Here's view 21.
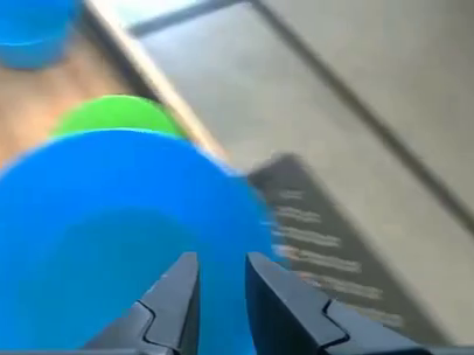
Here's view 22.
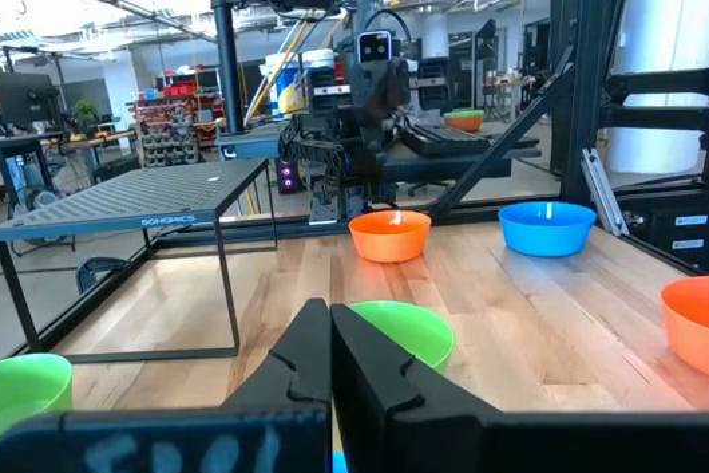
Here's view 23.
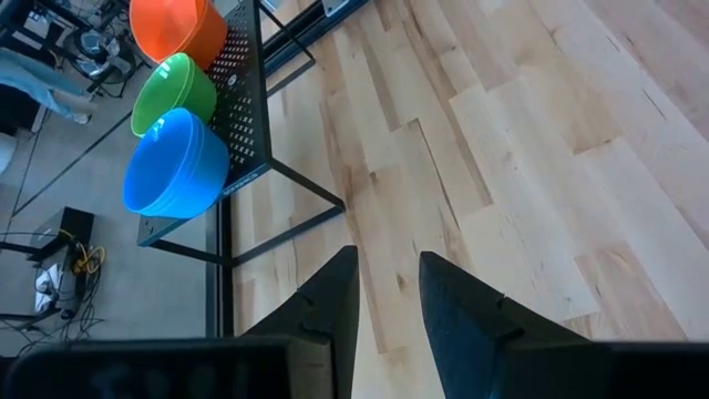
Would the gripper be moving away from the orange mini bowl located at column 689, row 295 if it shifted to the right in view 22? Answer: no
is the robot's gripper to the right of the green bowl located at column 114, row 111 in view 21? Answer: yes
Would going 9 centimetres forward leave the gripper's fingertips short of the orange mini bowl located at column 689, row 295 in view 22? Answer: yes
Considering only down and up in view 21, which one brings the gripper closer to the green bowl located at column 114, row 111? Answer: up
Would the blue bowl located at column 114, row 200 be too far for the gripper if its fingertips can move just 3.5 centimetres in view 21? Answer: yes
